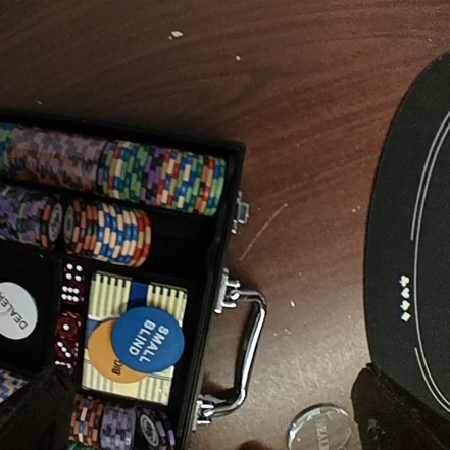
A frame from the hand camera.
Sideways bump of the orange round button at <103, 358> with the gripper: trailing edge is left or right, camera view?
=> right
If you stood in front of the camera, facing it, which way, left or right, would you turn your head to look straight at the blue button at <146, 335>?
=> right
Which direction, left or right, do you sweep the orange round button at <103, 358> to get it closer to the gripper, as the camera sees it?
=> right
